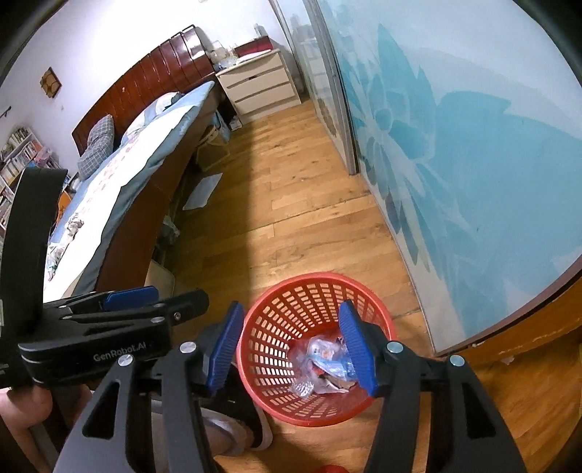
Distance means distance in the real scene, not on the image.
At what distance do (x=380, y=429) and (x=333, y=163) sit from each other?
1038mm

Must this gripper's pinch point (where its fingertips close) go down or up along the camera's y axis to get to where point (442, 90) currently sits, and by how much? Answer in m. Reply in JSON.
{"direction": "up", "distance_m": 0.233}

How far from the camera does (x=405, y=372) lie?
0.206 feet

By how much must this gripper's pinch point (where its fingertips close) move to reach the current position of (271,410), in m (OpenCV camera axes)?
(-0.031, 0.217, 0.157)

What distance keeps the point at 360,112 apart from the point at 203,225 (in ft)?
2.744

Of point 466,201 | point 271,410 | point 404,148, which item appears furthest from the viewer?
point 404,148

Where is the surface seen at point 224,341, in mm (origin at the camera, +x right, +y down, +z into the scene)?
(-29, 40, 89)

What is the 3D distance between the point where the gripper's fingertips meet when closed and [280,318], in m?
0.363

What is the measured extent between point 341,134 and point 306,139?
0.447 m

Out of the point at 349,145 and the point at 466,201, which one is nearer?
the point at 466,201

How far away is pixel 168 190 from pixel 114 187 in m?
0.237

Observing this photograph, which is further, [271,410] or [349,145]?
[349,145]

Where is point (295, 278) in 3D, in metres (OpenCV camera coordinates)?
(0.008, 0.054, 0.420)

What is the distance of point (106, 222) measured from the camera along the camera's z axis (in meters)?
0.368

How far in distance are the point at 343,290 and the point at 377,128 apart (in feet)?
1.317

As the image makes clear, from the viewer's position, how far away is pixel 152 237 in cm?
56.3

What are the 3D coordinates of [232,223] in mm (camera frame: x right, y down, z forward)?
(-257, -112, 954)

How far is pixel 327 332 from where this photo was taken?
56.8cm

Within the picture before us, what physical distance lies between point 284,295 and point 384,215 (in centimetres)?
47.0

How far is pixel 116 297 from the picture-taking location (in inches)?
5.92

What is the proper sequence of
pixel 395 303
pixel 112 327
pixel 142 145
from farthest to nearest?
pixel 142 145 → pixel 395 303 → pixel 112 327

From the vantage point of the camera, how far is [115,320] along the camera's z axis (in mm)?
81

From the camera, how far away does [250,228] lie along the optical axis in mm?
903

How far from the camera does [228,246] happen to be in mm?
886

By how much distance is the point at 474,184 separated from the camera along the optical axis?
0.199 metres

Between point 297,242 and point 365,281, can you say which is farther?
point 297,242

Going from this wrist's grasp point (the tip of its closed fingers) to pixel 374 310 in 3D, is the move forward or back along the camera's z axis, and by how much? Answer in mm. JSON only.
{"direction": "forward", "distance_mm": 230}
